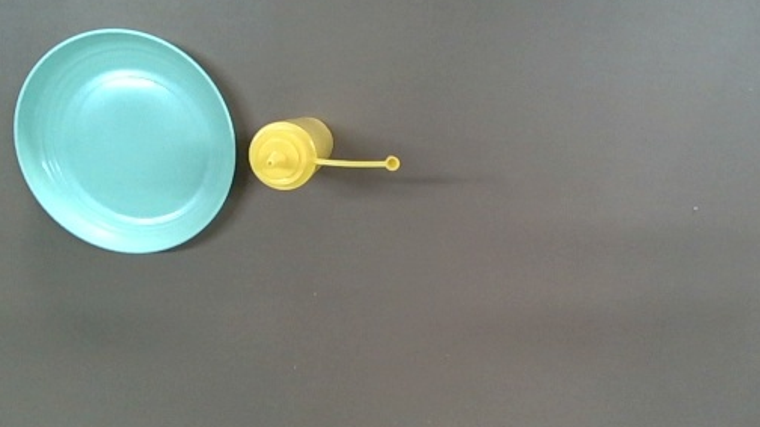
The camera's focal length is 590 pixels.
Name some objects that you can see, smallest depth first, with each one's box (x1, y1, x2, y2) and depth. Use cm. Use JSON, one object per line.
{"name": "yellow squeeze bottle", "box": [249, 118, 400, 190], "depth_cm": 39.9}
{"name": "turquoise plate", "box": [14, 29, 235, 253], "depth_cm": 53.9}

